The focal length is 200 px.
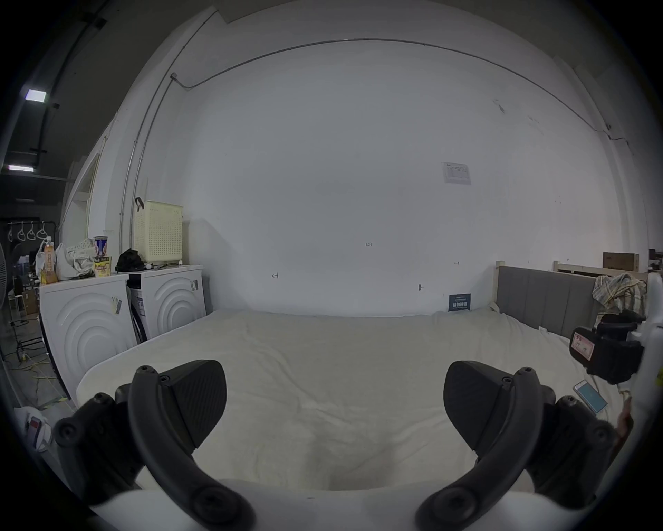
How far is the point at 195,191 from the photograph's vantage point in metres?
1.423

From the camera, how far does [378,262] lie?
1239mm

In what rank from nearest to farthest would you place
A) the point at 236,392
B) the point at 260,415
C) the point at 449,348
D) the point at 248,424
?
the point at 248,424 → the point at 260,415 → the point at 236,392 → the point at 449,348

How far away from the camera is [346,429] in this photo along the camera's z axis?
0.356 meters

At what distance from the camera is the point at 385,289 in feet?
4.069

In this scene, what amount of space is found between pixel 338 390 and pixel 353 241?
923 mm

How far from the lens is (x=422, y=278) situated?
1.205 metres

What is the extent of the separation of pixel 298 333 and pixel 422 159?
1352 millimetres

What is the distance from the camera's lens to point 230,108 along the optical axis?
1317mm

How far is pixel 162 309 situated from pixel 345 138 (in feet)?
5.479

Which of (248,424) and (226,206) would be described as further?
(226,206)

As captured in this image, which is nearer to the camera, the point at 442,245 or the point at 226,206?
the point at 442,245

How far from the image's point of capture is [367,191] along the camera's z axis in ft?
4.002

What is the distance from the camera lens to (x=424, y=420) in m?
0.350

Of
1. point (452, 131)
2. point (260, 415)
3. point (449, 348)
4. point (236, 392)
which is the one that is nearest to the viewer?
point (260, 415)

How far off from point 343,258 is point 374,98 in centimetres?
128.8

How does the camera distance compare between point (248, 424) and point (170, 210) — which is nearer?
point (248, 424)

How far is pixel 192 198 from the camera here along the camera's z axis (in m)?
1.435

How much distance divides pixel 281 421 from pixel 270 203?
129.7cm

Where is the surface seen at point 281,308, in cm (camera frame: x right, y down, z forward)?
(-35.8, 30.1, 135.4)

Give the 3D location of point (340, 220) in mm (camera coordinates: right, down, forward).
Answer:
(56, -300, 1258)

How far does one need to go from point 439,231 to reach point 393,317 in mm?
643

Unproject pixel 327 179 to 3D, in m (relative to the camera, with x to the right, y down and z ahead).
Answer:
(-0.028, -0.586, 1.252)
